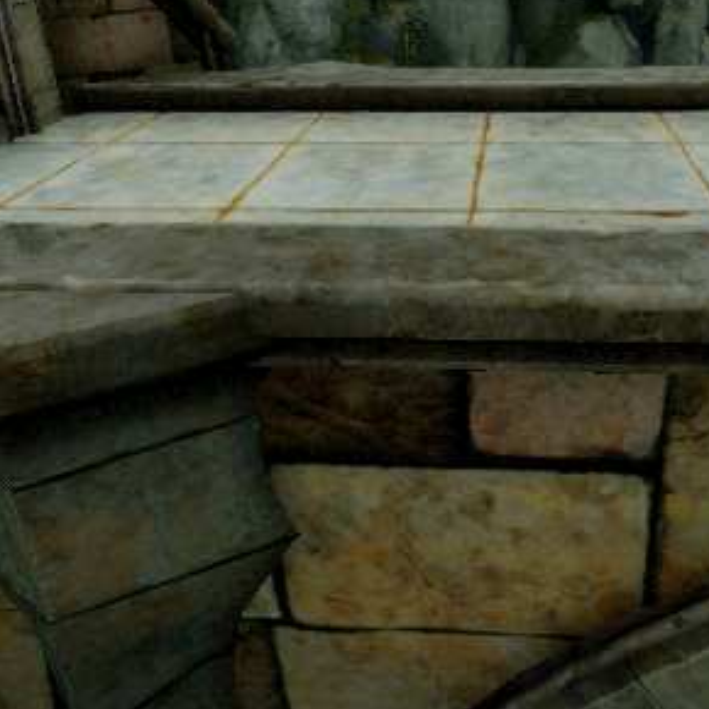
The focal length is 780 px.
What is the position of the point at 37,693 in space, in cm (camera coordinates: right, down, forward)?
(-147, 156, 437)

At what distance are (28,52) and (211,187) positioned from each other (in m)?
2.25

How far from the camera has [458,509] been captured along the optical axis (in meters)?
3.32

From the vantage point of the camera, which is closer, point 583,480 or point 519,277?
point 519,277

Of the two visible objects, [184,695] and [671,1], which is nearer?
[184,695]

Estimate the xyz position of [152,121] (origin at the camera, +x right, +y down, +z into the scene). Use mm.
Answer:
(-1523, -1825, 6079)

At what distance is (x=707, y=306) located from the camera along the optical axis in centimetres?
250

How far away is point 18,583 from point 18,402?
1.01 meters

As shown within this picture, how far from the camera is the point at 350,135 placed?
5.38 metres

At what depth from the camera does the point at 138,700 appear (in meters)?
3.73

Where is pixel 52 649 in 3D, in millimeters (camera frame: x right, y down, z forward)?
(-1155, 1118, 3564)

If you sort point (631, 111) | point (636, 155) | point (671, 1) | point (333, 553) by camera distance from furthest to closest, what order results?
point (671, 1), point (631, 111), point (636, 155), point (333, 553)

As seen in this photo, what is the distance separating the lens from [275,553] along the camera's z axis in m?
3.58

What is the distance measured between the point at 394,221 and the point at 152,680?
7.40ft

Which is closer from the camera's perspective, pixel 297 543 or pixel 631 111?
pixel 297 543

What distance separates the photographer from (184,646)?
3.73 m

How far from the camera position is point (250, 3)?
54.8 feet

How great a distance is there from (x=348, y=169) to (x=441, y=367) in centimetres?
218

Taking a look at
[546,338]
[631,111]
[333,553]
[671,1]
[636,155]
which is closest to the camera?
[546,338]

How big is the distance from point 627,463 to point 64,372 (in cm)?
205

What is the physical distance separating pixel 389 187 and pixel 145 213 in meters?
1.31

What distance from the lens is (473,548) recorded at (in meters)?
3.41

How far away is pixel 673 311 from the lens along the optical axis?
8.30 ft
